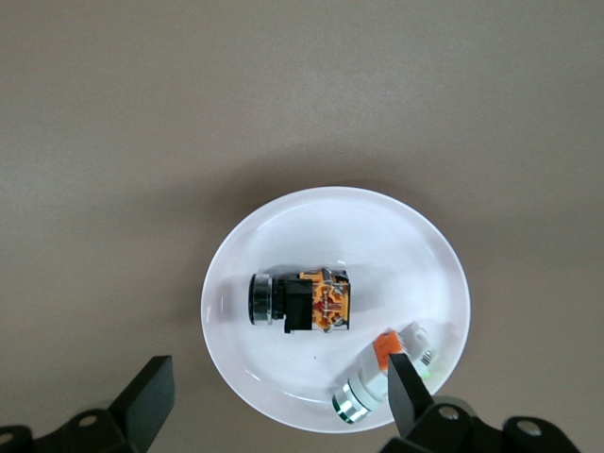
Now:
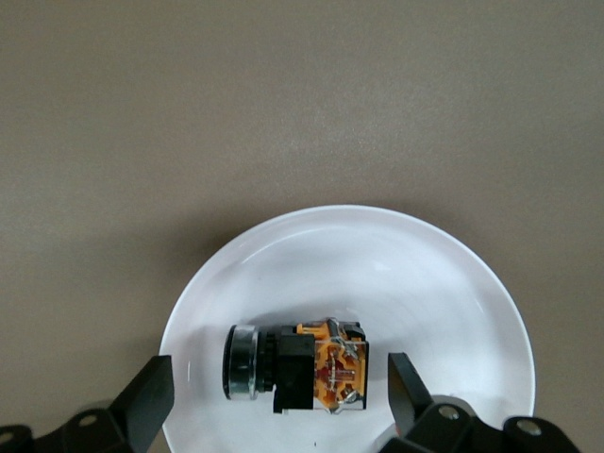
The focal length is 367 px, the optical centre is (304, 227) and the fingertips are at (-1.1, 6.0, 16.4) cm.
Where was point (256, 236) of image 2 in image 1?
[268, 209]
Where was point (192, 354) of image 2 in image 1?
[224, 295]
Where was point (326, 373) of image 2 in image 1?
[320, 305]
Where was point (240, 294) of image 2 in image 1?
[257, 252]
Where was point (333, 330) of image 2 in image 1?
[326, 276]
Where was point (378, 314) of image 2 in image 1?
[360, 264]
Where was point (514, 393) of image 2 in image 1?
[457, 317]
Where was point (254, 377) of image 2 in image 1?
[270, 309]
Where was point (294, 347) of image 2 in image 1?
[298, 288]
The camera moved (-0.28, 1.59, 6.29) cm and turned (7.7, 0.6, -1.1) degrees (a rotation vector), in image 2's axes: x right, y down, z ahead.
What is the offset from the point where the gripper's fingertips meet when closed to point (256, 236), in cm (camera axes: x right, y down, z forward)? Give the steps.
In image 1: (268, 209)
Lens distortion: small
With the camera's turn undone = (268, 209) rotated by (-7.7, -0.6, 1.1) degrees = (264, 258)
Shift in y = 258 - 236 = 22 px
Pixels from centre = 258 - 227 = 31 px
Depth = (focal length * move down - pixels from centre * move ahead) / shift = (367 * 1.59 - 31 * 6.29) / 22 = (583.53 - 194.99) / 22 = 388.54 / 22 = 17.7 cm
Right of the camera = (x - centre x) * depth / focal length = (256 - 304) * 17.7 / 367 = -2.3 cm
Down from the camera = (y - centre y) * depth / focal length = (236 - 227) * 17.7 / 367 = 0.4 cm
Offset = (right, down, depth) - fingertips = (-2.3, 0.4, 17.7) - (-1.1, 6.0, 16.4) = (-1.2, -5.6, 1.3) cm
Would the fingertips close on that exact spot? no
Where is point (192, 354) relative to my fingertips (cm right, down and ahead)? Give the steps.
In image 1: (224, 295)
Lens distortion: small
With the camera's turn undone = (224, 295) rotated by (-7.7, -0.6, 1.1) degrees = (215, 346)
Shift in x = 215 - 192 = 23 px
Pixels from centre = 215 - 304 = -89 px
Depth = (focal length * move right - pixels from centre * move ahead) / shift = (367 * (-0.28) - (-89) * 6.29) / 23 = (-102.76 - (-559.81)) / 23 = 457.05 / 23 = 19.9 cm
Right of the camera = (x - centre x) * depth / focal length = (192 - 304) * 19.9 / 367 = -6.1 cm
Down from the camera = (y - centre y) * depth / focal length = (354 - 227) * 19.9 / 367 = 6.9 cm
Offset = (right, down, depth) - fingertips = (-6.1, 6.9, 19.9) - (-1.1, 6.0, 16.4) = (-5.0, 0.9, 3.5) cm
Would the fingertips close on that exact spot? no
